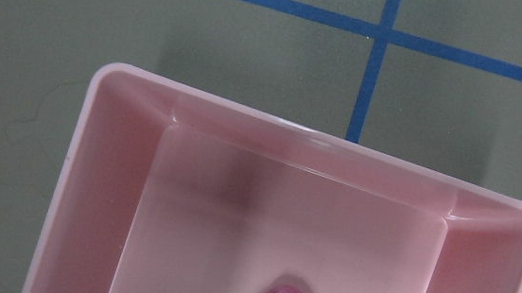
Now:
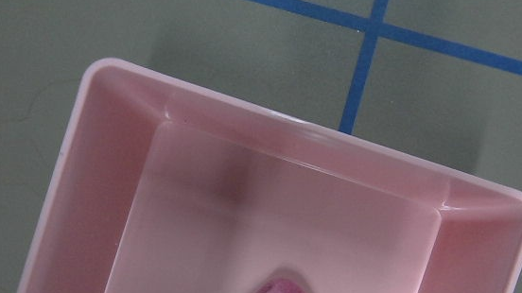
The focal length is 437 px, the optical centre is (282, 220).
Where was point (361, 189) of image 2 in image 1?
[367, 196]
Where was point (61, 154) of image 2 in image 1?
[68, 158]
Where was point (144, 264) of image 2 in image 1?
[148, 267]
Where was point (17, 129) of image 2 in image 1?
[24, 130]
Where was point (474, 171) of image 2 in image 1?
[482, 180]
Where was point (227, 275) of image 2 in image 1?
[231, 280]
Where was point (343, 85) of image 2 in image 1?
[351, 92]
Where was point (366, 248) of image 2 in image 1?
[371, 255]
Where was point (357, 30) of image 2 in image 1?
[367, 37]
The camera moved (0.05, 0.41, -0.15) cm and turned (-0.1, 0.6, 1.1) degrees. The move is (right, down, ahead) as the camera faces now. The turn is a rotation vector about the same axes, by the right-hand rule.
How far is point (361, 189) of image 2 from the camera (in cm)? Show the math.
In image 1: (367, 196)
Lens distortion: small
Without the rotation = (367, 196) rotated by (0.1, -0.6, -1.1) degrees = (362, 194)
Parallax in y = 194 − 189 = 5 px, too small to triangulate
Depth by eye ≈ 32.1 cm
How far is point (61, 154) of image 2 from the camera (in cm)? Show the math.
In image 1: (68, 158)
Lens distortion: small
Without the rotation = (68, 158) rotated by (0.1, -0.6, -1.1) degrees = (61, 161)
Parallax in y = 161 − 154 = 7 px, too small to triangulate
Depth by eye ≈ 22.1 cm
